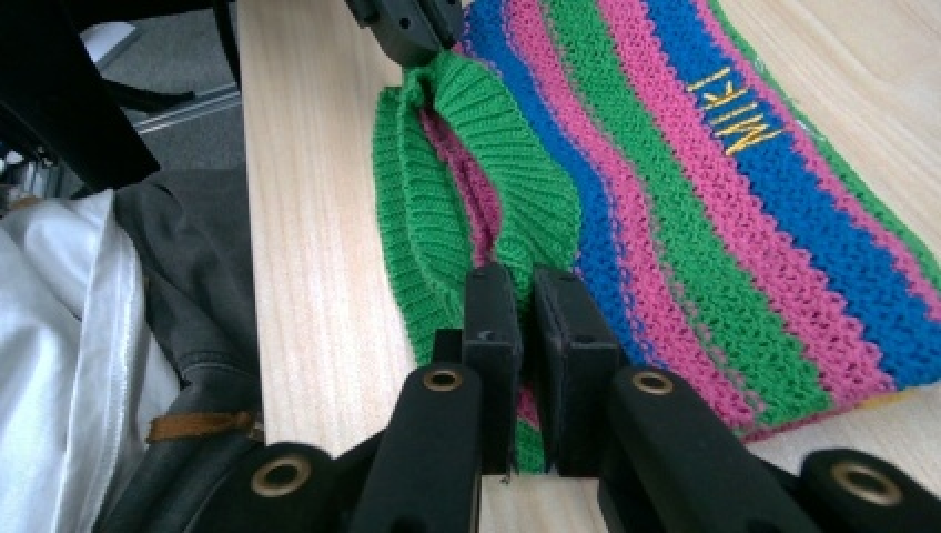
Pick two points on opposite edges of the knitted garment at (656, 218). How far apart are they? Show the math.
Real size ≈ 12.6 cm
Opposite edges: (380, 218), (897, 218)
Size in the image = 897 − 380 = 517 px
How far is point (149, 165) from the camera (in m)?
0.443
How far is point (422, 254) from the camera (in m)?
0.121
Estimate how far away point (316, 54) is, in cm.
22.1
